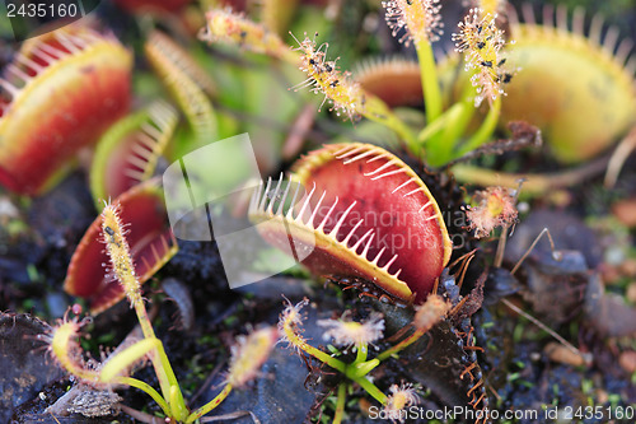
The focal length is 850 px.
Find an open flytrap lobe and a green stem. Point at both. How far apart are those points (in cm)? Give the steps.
Open flytrap lobe: pixel (359, 219), depth ≈ 10.1 cm
Green stem: pixel (162, 367), depth ≈ 9.8 cm
Gap across the image ≈ 2.8 cm
Depth gap = 10.1 - 9.8 = 0.3 cm
Straight-line distance = √(gap across the image² + depth gap²) = √(2.8² + 0.3²) = 2.8 cm
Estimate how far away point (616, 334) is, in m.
0.116
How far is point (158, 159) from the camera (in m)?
0.118
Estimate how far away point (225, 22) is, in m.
0.105
